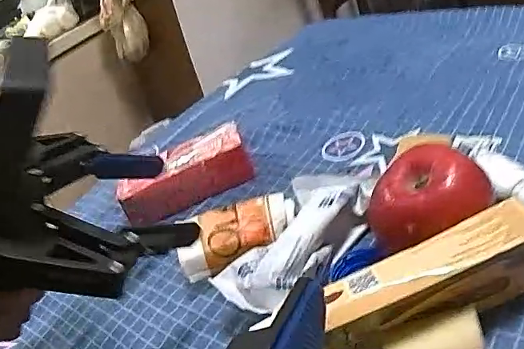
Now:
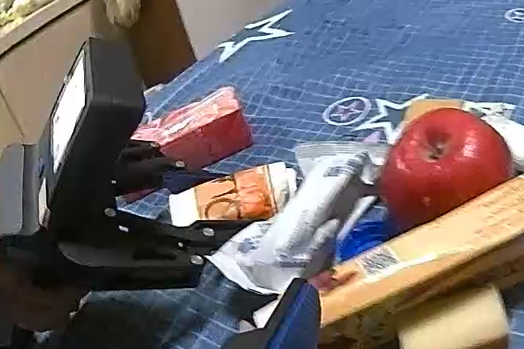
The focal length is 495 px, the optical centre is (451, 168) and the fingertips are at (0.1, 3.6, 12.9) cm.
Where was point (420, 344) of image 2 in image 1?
out of view
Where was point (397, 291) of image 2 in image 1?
[379, 309]
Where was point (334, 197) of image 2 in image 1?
[326, 225]
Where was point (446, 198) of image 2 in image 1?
[428, 225]
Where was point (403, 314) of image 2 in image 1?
[387, 332]
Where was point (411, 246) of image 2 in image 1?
[394, 269]
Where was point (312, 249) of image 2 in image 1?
[307, 272]
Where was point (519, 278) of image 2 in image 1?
[496, 299]
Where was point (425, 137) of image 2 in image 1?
[410, 170]
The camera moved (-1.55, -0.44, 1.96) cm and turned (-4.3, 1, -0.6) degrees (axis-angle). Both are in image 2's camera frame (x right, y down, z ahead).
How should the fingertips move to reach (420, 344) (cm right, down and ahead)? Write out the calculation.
Match in image 1: out of view, so can't triangulate
Depth ≈ 21.4 cm
Right of the camera ≈ -1.4 cm
Down from the camera ≈ 8.0 cm
From the fingertips = (right, down, depth) − fingertips = (-1.4, 8.0, 21.4) − (0.1, 3.6, 12.9) = (-1.5, 4.4, 8.5) cm
Is that point where the fingertips would close? no
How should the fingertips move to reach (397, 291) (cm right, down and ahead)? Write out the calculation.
Match in image 1: (379, 309)
Lens distortion: small
Corrected for the turn = (379, 309) rotated by (4.3, -1, 0.6) degrees = (370, 269)
Shift in x = 370 − 397 = -27 px
Pixels from centre = 370 − 451 = -81 px
Depth = (focal length × move right − pixels from centre × move ahead) / shift = (495 × (-1.55) − (-81) × 1.96) / (-27) = (-767.25 − (-158.76)) / (-27) = -608.49 / (-27) = 22.5 cm
Right of the camera ≈ -2.5 cm
Down from the camera ≈ 5.8 cm
From the fingertips = (right, down, depth) − fingertips = (-2.5, 5.8, 22.5) − (0.1, 3.6, 12.9) = (-2.6, 2.2, 9.6) cm
Is that point where the fingertips would close? no
